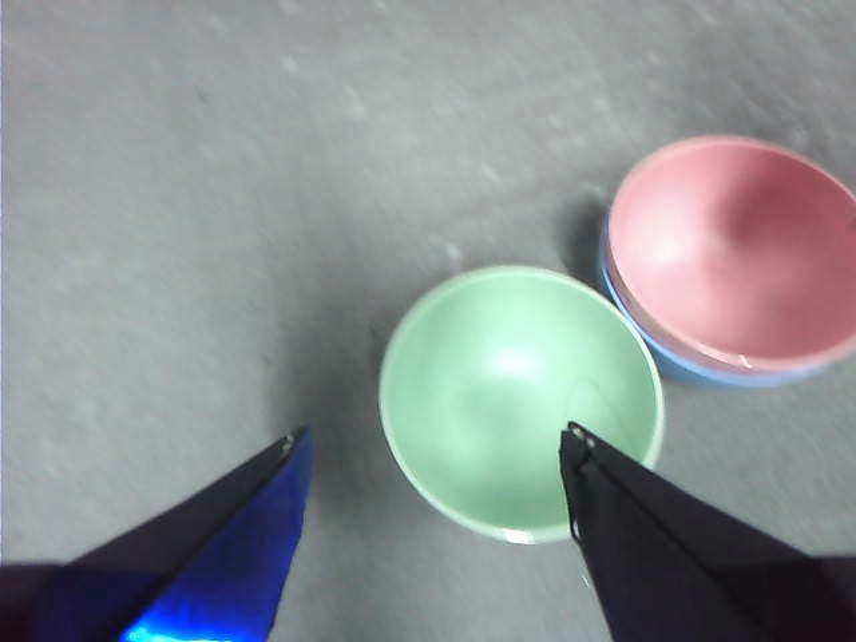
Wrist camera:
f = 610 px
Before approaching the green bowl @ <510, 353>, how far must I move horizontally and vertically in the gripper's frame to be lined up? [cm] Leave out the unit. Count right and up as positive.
4.7, -8.7
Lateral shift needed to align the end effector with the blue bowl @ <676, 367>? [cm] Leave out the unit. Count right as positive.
13.5
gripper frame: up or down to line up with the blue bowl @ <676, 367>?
down
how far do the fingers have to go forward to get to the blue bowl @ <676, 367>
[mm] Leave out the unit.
201
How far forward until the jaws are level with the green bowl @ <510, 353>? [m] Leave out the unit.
0.251
